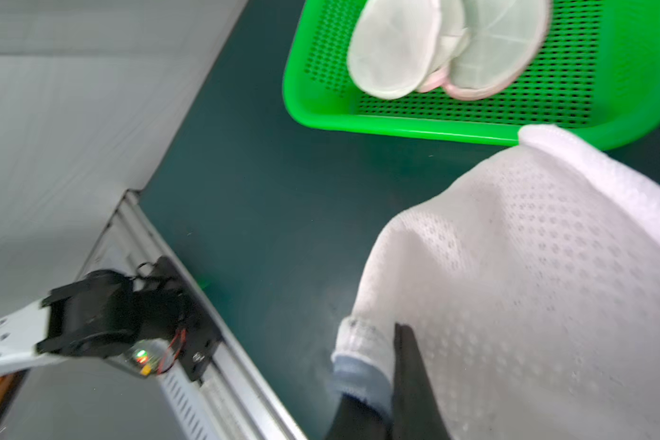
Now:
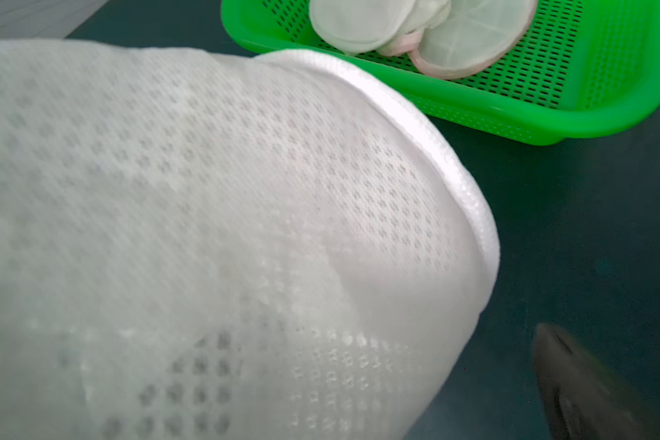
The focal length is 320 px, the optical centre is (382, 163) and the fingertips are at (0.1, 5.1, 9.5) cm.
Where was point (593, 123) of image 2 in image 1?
[621, 133]
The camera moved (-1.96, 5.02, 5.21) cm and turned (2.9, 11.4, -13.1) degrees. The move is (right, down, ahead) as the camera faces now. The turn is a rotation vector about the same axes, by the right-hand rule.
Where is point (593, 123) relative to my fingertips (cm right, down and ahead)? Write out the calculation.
Match in image 1: (621, 133)
Lens distortion: small
Without the rotation = (621, 133) rotated by (-2.9, -11.4, 13.1) degrees = (533, 194)
Disparity in y = 194 - 123 = 71 px
Pixels from centre = 194 - 163 = 31 px
Depth = (focal length · move down - pixels from centre · move ahead) / disparity = (320 · 5.02 - 31 · 5.21) / 71 = (1606.4 - 161.51) / 71 = 1444.89 / 71 = 20.4 cm
Right of the camera ≈ 13.4 cm
Down from the camera ≈ -2.3 cm
Offset = (right, down, depth) - fingertips = (13.4, -2.3, 20.4) - (0.1, 5.1, 9.5) = (13.3, -7.4, 10.9) cm
Would the fingertips close on that exact spot? no
